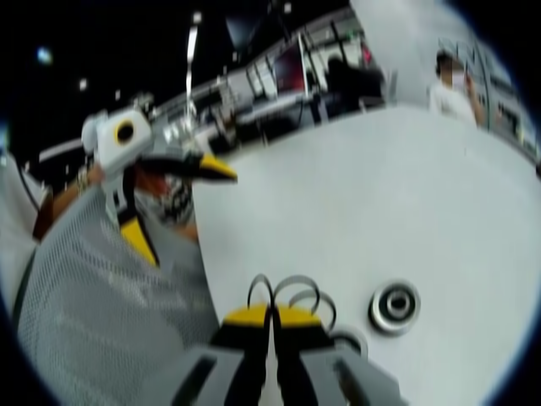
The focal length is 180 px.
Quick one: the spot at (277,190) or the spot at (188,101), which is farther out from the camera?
The spot at (188,101)

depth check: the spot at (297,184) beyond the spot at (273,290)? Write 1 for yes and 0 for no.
1

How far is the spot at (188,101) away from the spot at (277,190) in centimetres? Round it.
507 centimetres

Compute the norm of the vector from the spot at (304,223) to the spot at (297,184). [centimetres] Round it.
10 centimetres

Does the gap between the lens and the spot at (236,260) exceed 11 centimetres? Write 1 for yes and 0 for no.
1

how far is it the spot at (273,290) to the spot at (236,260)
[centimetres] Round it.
7 centimetres

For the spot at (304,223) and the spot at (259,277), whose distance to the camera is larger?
The spot at (304,223)

